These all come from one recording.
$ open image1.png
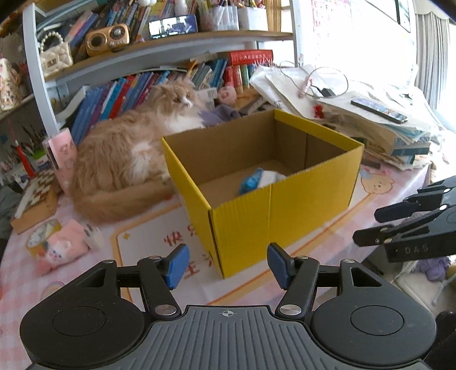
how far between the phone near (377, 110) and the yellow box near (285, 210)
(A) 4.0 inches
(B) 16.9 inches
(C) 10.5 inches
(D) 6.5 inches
B
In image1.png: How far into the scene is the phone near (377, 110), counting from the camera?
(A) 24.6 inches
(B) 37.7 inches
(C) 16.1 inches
C
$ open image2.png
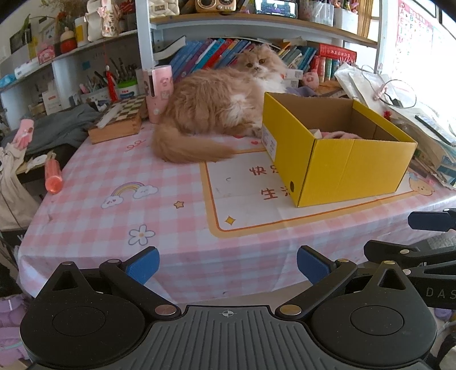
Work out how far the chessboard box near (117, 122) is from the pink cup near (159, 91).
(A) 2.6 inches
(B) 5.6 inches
B
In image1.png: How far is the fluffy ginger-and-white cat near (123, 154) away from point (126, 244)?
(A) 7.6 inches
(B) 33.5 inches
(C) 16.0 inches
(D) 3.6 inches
A
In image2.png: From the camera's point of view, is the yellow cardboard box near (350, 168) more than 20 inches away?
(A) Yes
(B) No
B
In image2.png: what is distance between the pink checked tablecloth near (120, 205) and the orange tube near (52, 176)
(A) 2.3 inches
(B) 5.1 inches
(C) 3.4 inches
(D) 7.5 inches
D
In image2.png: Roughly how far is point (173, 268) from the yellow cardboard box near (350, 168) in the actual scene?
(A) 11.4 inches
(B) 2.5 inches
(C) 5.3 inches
A
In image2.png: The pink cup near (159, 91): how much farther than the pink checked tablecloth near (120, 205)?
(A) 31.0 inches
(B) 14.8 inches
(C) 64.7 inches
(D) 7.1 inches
D
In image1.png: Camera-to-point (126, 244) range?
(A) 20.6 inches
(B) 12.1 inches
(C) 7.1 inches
B
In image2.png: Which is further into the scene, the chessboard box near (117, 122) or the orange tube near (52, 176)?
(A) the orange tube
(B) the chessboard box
B
